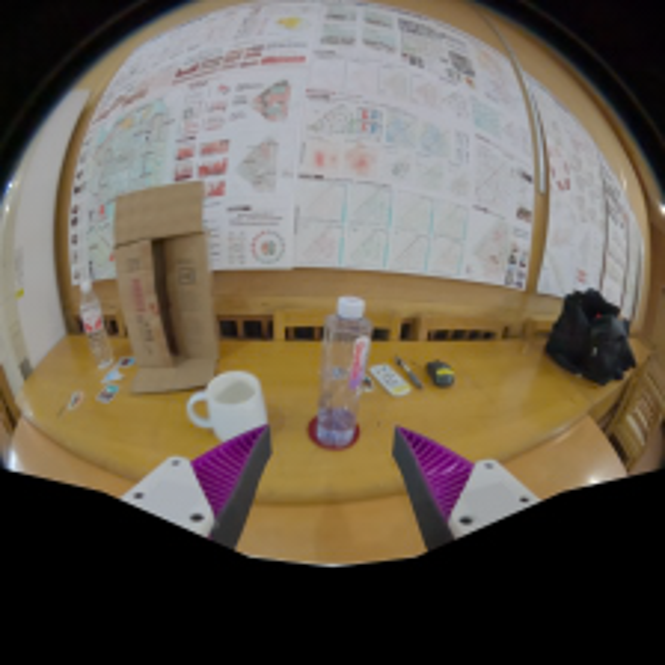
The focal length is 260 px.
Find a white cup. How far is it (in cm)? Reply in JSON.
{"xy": [247, 408], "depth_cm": 33.4}
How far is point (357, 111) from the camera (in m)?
0.48
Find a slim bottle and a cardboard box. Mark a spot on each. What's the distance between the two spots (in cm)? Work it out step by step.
Slim bottle: pixel (348, 333), depth ≈ 29.4 cm
Cardboard box: pixel (164, 274), depth ≈ 47.2 cm
Difference in the image plane ≈ 40.6 cm
Depth difference = 47.2 - 29.4 = 17.8 cm
Distance = √(difference in the image plane² + depth difference²) = √(40.6² + 17.8²) = 44.3 cm
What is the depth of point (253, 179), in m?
0.54
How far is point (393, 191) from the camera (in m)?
0.60
